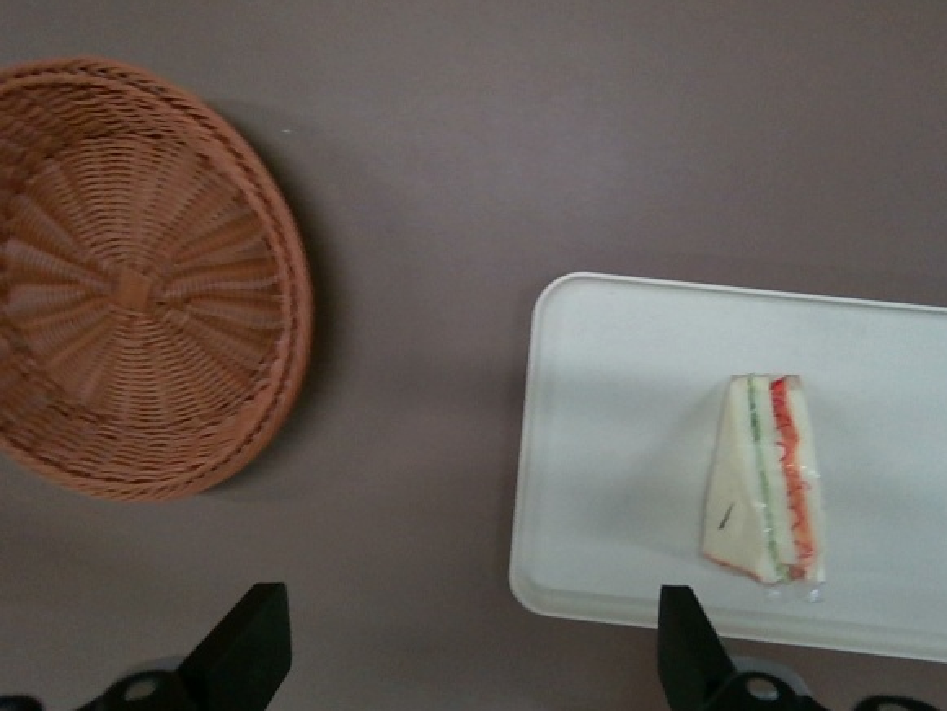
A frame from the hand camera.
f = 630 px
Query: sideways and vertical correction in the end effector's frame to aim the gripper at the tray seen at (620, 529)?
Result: Right: 8.6 centimetres, down: 10.6 centimetres
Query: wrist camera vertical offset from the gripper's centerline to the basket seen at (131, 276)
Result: Up: 8.5 centimetres
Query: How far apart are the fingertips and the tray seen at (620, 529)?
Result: 33.5 centimetres
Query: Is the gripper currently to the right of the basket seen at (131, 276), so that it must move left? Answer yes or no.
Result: Yes
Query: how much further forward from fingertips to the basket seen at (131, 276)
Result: 31.2 centimetres
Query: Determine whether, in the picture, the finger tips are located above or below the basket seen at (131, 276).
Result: Below
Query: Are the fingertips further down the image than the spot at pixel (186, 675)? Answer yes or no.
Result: No
